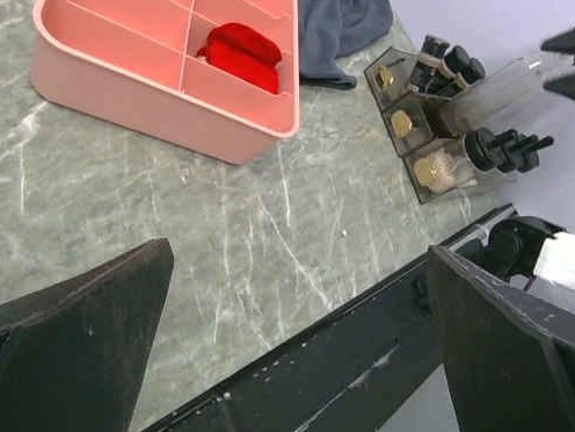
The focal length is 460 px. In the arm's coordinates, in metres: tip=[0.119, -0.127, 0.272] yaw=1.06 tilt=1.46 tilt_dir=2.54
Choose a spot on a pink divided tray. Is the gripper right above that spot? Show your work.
Pink divided tray: at (125, 11)
Where the gripper would land: (78, 370)
Error right in the picture ~ -0.053 m (measured parallel to the ground, though from here the point appears right of the landing spot)
Error up in the picture ~ 0.323 m
Picture right, in the arm's axes = (cos(yaw), sin(yaw)) = (cos(1.06), sin(1.06)) = (0.489, 0.872)
Picture up, in the arm's axes = (-sin(yaw), cos(yaw)) = (-0.872, 0.489)
Move = error right * picture right + error up * picture up = -0.053 * (0.489, 0.872) + 0.323 * (-0.872, 0.489) = (-0.308, 0.112) m
New position = tip + move = (0.119, -0.127) + (-0.308, 0.112) = (-0.189, -0.015) m
Distance to move = sqrt((-0.308)**2 + 0.112**2) = 0.328 m
Lined up (within 0.02 m)? 0.328 >= 0.02, so no
